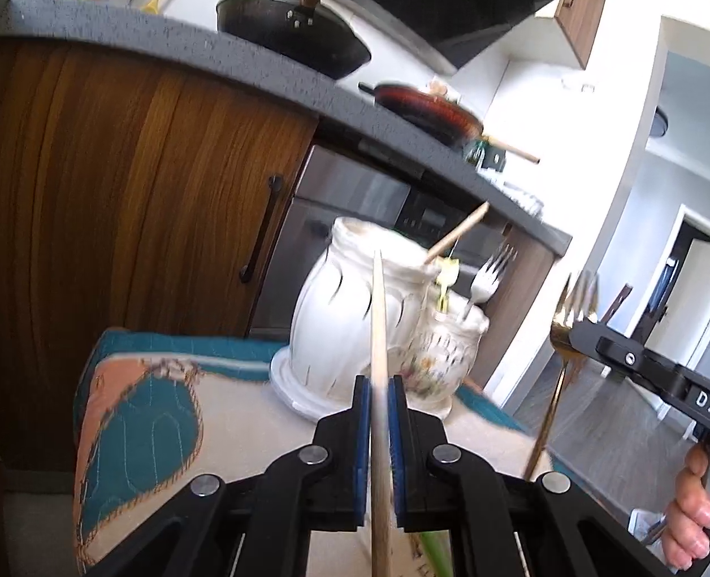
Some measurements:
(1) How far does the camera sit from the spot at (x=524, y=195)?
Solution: 1.054m
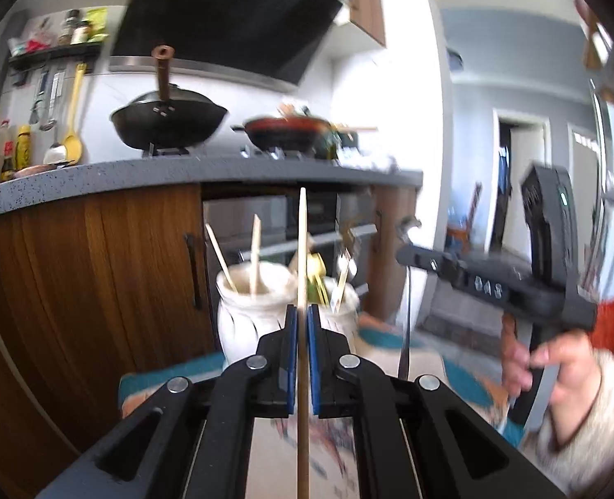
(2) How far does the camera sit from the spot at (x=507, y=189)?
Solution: 3.062m
